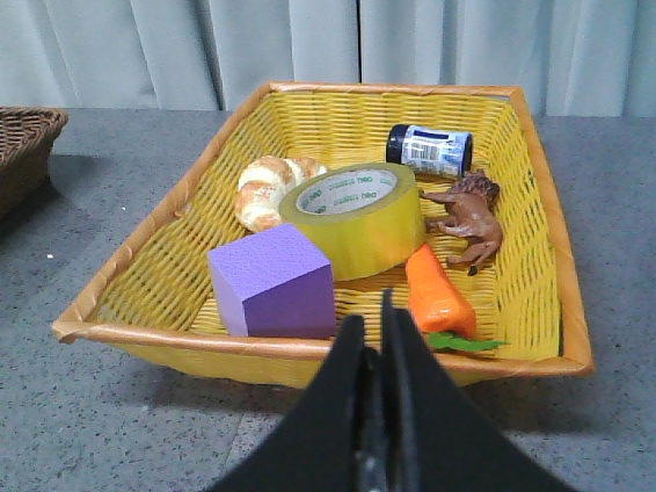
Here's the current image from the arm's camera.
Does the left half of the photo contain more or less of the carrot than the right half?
less
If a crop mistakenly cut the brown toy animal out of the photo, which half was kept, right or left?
left
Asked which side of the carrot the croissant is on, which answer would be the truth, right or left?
left
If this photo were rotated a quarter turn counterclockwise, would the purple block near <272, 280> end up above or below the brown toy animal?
below
